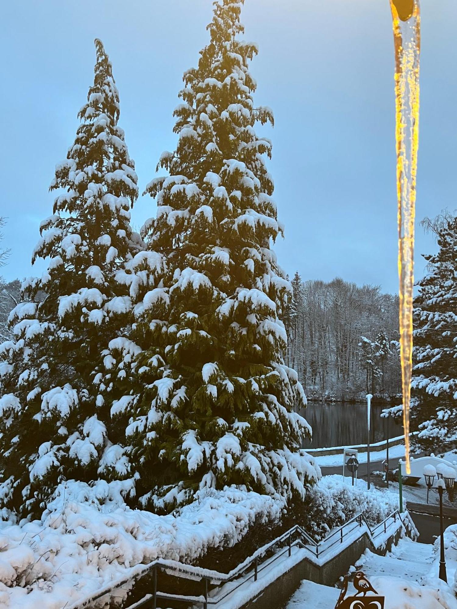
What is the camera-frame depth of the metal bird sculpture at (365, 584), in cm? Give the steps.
Edges: (358, 571), (375, 594)
Physical size across the line of sight: about 24.2 cm
Size in pixels = sqrt((375 - 358)^2 + (594 - 571)^2) = 29 px
Focal length: about 430 px
Depth = focal length * physical size / size in pixels = 430 * 24.2 / 29 = 358.8 cm
